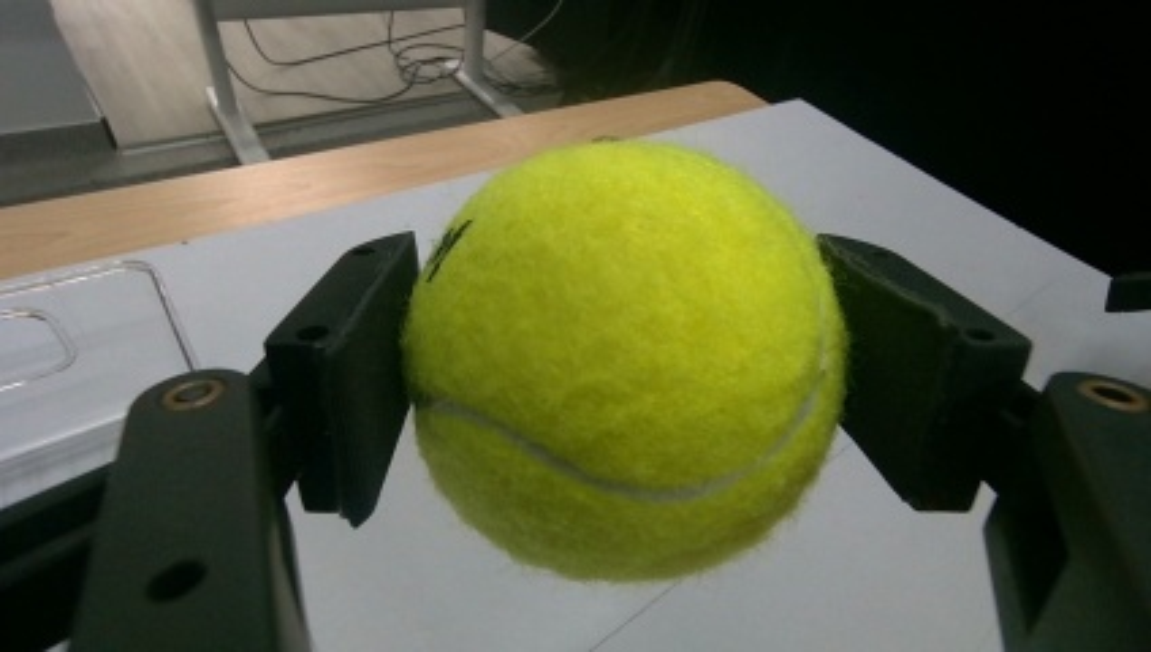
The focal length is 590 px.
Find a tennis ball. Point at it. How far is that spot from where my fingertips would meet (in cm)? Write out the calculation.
Where the fingertips would meet: at (601, 300), depth ~ 10.8 cm
Tennis ball: at (625, 338), depth ~ 7.5 cm
Ahead = object depth - fingertip depth = 7.5 - 10.8 = -3.3 cm
Right of the fingertips ~ 0.2 cm
Down from the fingertips ~ 0.6 cm
Distance = sqrt(ahead**2 + right**2 + down**2) = sqrt((-3.3)**2 + 0.2**2 + 0.6**2) = 3.4 cm
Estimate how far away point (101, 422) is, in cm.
24.3
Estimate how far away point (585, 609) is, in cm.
22.8
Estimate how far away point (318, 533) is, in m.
0.23
